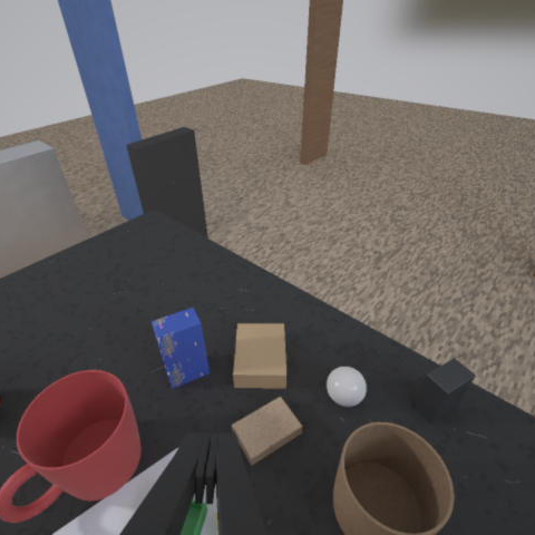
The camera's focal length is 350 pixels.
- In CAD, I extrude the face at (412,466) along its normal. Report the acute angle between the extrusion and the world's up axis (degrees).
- 89 deg
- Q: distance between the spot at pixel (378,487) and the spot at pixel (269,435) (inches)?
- 4.1 inches
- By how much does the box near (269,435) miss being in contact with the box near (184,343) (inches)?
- 2.9 inches
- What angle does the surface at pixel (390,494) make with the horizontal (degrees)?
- 0 deg
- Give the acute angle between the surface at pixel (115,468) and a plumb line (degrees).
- 5 deg
